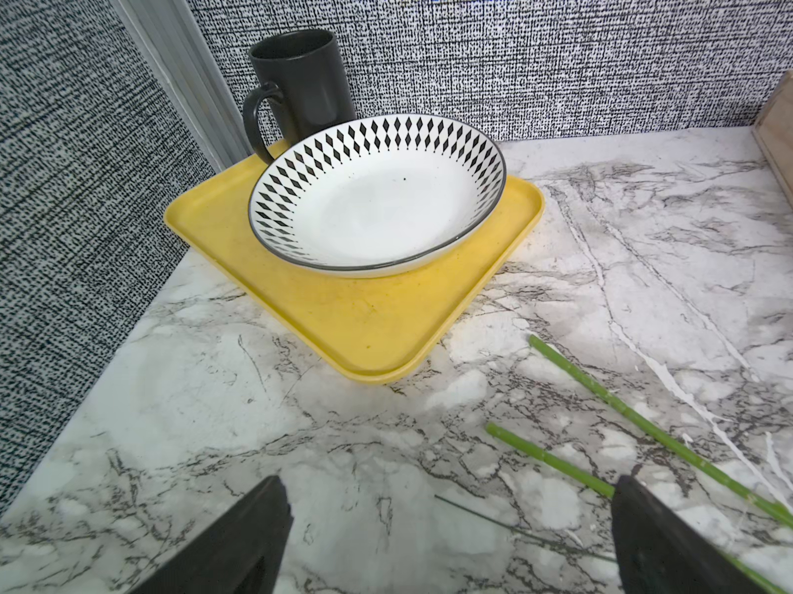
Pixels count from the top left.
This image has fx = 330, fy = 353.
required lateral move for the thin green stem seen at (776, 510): Right.
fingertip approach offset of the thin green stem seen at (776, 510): 3.0 centimeters.
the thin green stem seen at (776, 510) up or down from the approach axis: Down.
